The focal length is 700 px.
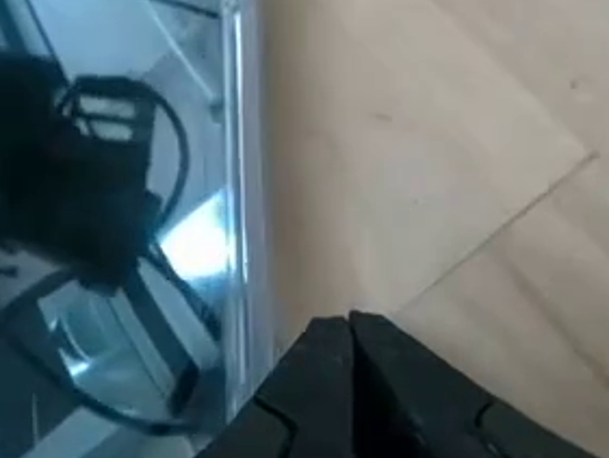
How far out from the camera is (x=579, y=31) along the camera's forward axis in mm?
106

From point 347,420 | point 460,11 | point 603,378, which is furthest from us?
point 460,11

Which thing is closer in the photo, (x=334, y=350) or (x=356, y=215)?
(x=334, y=350)

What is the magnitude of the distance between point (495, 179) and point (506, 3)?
29 millimetres

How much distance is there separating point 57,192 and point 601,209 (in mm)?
96

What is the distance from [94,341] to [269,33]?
0.064 metres

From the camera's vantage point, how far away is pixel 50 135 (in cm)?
13.8

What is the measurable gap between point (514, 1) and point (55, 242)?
3.61 inches

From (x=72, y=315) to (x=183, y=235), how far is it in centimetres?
2.6

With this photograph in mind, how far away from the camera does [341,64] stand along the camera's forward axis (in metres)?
0.120

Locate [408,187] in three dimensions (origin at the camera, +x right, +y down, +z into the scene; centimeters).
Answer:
(1.6, -0.6, 11.0)

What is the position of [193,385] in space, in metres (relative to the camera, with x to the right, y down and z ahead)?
(-0.018, 0.026, 0.116)

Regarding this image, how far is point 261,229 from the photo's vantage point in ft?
0.391

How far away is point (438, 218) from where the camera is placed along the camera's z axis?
0.350 feet

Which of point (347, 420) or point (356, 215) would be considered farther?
point (356, 215)

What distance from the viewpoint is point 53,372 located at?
4.92 inches

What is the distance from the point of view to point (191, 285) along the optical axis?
12.1cm

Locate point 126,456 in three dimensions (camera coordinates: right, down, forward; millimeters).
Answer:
(-30, 38, 117)

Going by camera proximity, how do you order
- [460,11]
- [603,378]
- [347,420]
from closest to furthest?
[347,420] < [603,378] < [460,11]

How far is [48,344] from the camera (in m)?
0.127

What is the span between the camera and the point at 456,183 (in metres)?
0.107
